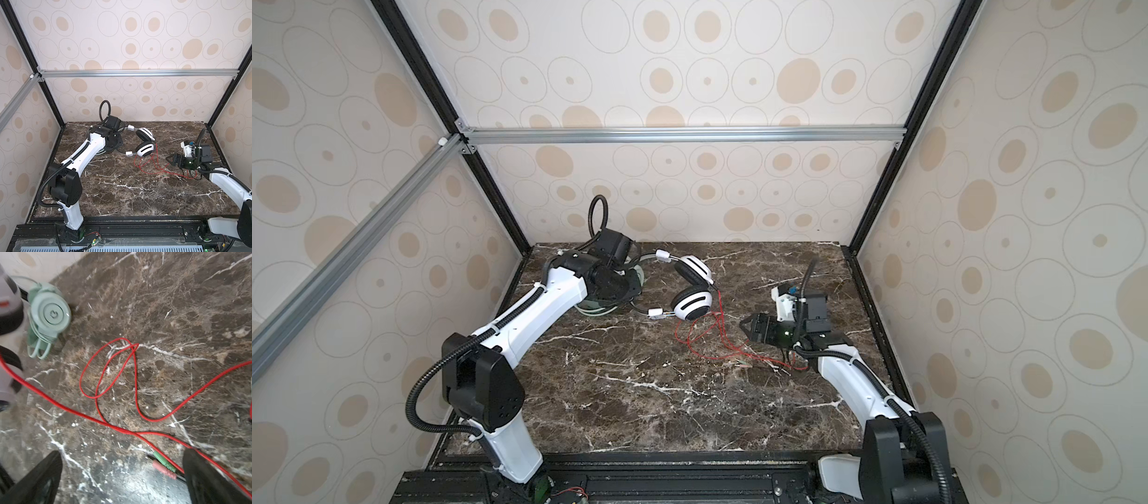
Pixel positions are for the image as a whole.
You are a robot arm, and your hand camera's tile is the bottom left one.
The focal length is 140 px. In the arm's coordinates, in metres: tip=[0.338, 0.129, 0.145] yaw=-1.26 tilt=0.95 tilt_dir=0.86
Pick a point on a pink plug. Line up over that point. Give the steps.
Pink plug: at (162, 468)
Spot straight below the gripper: (177, 438)
Gap right in the image: about -0.025 m
Gap up in the image: about -0.037 m
Image right, in the arm's axes = (cos(yaw), sin(yaw)) = (cos(-1.26), sin(-1.26)) = (0.306, -0.952)
Image up, in the arm's axes = (-sin(yaw), cos(yaw)) = (0.952, 0.306)
Move = gap right * image right + gap up * image up = -0.025 * (0.306, -0.952) + (-0.037) * (0.952, 0.306) = (-0.043, 0.012) m
Target = tip + move = (0.338, 0.129) + (-0.043, 0.012) = (0.295, 0.141) m
Length of the move = sqrt((-0.043)^2 + 0.012^2) = 0.045 m
Lined up already (within 0.02 m)? 0.045 >= 0.02, so no
